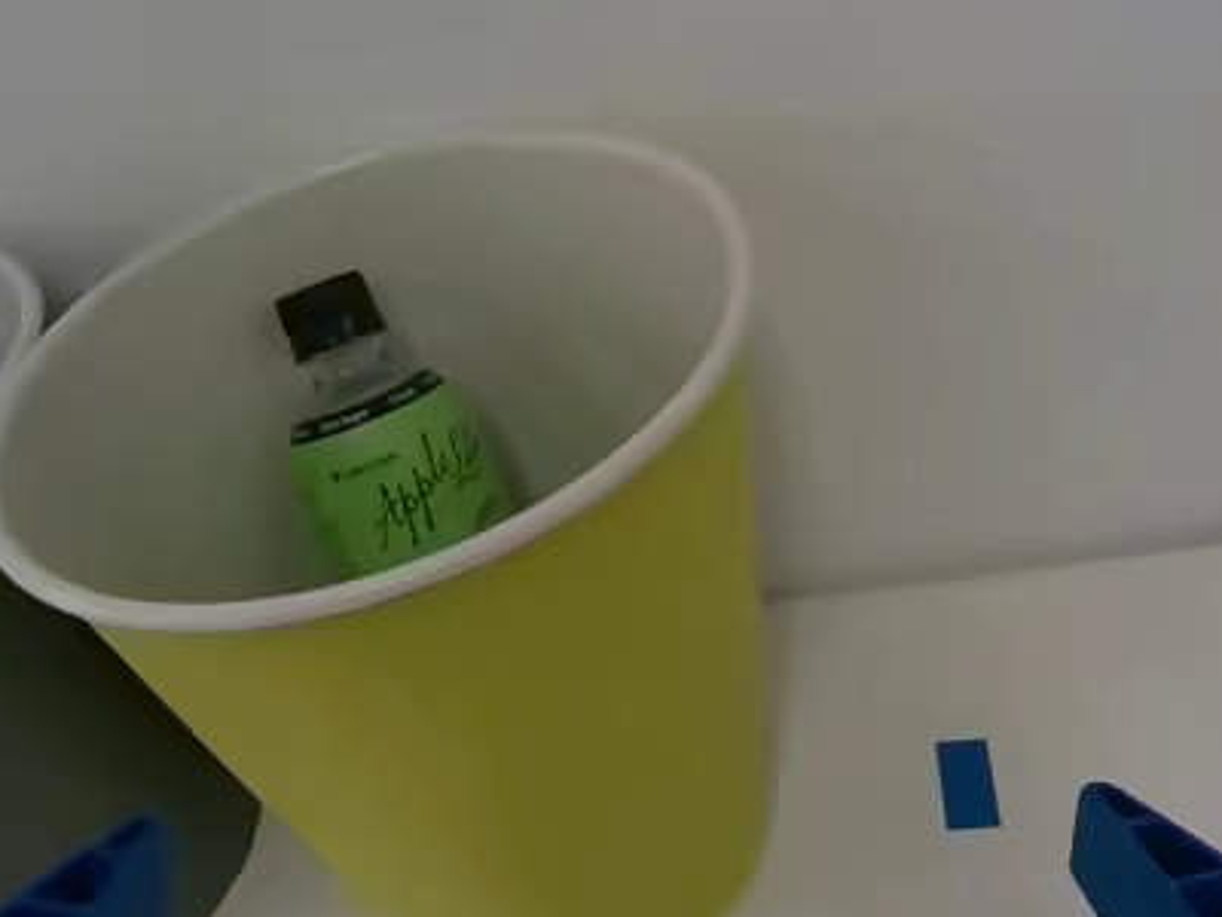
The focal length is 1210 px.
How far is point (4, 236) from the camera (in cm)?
42.1
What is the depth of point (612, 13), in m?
0.361
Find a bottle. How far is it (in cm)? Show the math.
Position in the image: (386, 460)
Endpoints: (292, 452), (453, 385)
Apparent size = √((453 − 292)² + (452 − 385)²) = 174 px
True size ≈ 5.6 cm
Depth = focal length × true size / apparent size = 1210 × 5.6 / 174 = 38.9 cm
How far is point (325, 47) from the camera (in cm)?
37.1
